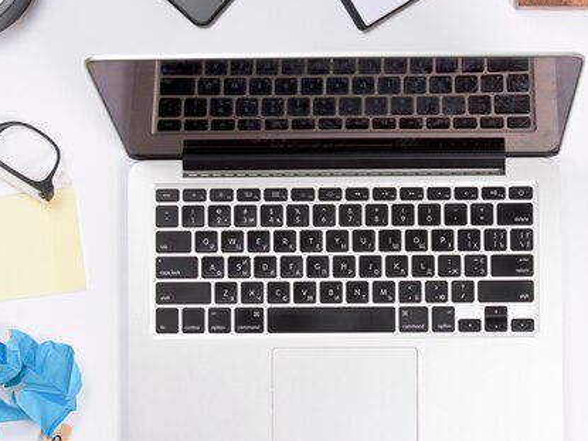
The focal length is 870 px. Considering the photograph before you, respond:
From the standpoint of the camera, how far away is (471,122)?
0.73 meters

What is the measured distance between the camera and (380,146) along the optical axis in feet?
2.52

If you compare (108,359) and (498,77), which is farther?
(108,359)

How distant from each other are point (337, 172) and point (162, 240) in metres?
0.17

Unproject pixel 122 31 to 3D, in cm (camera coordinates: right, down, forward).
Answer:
(-16, -18, 81)

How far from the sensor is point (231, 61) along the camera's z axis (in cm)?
67

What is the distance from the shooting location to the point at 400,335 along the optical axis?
0.79 m

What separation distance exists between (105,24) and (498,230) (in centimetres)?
41

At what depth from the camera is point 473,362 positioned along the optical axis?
78cm

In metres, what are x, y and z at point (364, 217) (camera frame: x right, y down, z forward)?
(0.06, 0.00, 0.78)

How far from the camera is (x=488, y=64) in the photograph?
665 mm

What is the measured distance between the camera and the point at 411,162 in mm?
775

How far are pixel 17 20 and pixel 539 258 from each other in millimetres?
530

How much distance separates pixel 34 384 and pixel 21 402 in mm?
19

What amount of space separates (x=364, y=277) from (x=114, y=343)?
246mm

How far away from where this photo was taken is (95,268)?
2.73 ft

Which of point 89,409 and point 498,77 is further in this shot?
point 89,409

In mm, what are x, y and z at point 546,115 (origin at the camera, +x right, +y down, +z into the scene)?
(214, -89, 723)

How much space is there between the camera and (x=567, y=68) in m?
0.62

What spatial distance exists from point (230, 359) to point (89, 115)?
0.26 metres
